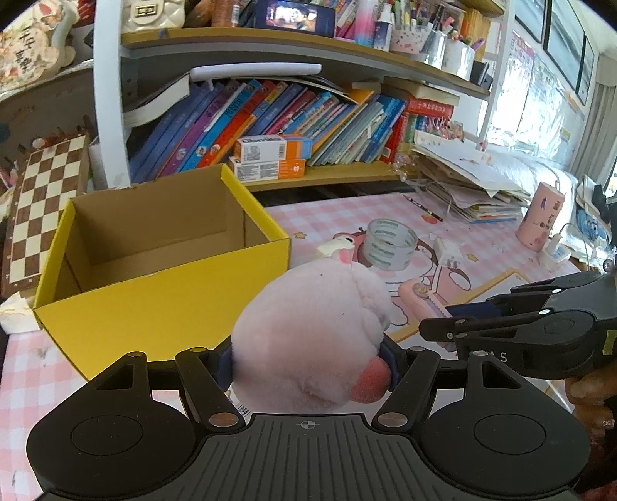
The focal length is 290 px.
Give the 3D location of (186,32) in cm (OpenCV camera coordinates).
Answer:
(-17.9, -34.2, 28.7)

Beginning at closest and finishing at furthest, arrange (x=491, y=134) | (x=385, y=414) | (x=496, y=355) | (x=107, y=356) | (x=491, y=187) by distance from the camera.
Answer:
(x=385, y=414) → (x=496, y=355) → (x=107, y=356) → (x=491, y=187) → (x=491, y=134)

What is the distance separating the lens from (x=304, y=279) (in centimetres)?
12.9

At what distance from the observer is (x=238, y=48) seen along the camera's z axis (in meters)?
0.423

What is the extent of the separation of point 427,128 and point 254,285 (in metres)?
0.705

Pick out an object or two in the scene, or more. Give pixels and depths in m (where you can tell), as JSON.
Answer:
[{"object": "pink plush toy", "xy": [312, 335], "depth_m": 0.106}, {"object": "pink cup", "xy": [540, 216], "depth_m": 0.513}, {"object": "open yellow box", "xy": [166, 308], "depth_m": 0.226}, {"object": "chessboard", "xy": [42, 208]}]

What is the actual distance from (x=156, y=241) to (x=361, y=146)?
1.678 ft

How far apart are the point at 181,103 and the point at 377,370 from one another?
0.522 metres

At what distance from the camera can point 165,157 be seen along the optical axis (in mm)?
460

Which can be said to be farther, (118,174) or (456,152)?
(456,152)

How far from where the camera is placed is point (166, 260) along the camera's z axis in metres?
0.382

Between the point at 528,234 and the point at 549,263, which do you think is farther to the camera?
the point at 528,234

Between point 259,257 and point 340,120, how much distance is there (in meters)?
0.458

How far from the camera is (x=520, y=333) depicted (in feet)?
0.380

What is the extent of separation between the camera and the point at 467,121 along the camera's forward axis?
1044mm

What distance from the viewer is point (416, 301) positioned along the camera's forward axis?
22.7 cm

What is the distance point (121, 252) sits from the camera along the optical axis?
1.212ft

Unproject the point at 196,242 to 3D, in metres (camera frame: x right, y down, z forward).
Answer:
(-0.175, -0.037, 0.422)
